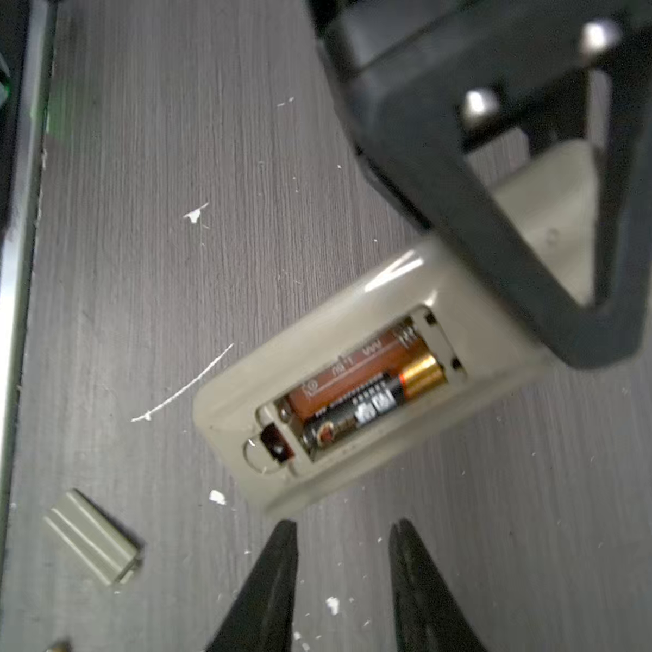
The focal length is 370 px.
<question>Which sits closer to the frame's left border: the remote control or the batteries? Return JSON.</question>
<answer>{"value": "the remote control"}</answer>
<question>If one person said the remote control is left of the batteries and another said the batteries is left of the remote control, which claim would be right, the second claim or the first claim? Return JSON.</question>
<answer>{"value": "the first claim"}</answer>
